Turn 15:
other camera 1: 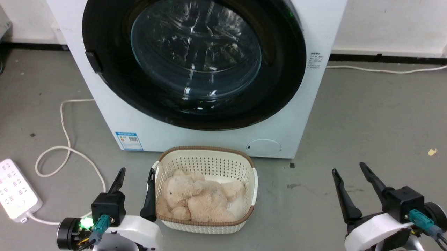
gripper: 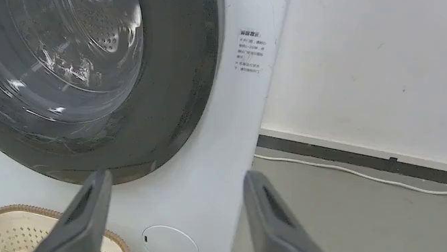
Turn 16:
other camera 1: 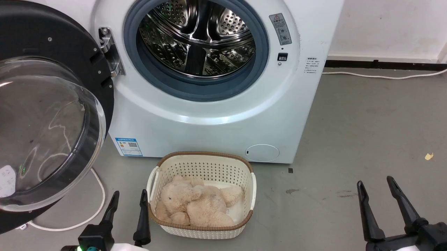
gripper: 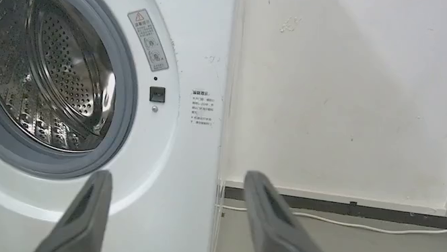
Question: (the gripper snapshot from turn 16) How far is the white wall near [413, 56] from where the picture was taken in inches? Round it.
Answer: 37

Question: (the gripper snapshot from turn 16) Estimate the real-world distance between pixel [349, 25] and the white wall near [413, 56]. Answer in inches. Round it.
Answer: 7

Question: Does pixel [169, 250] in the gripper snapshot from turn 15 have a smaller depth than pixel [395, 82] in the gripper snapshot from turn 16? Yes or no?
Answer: Yes.

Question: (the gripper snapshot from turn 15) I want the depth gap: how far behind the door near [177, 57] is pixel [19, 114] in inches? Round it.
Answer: 5

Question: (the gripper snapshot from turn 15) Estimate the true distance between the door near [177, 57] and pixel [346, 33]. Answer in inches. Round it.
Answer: 26

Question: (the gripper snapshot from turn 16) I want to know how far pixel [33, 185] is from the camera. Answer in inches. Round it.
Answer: 22

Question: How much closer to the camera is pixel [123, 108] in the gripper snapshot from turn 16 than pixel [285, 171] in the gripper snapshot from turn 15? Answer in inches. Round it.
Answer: 21

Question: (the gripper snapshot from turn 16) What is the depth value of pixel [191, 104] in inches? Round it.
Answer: 18

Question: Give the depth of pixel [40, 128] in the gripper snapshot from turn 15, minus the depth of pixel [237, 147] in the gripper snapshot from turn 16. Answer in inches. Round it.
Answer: -23

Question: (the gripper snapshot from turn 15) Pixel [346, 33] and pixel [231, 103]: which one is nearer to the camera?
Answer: pixel [231, 103]

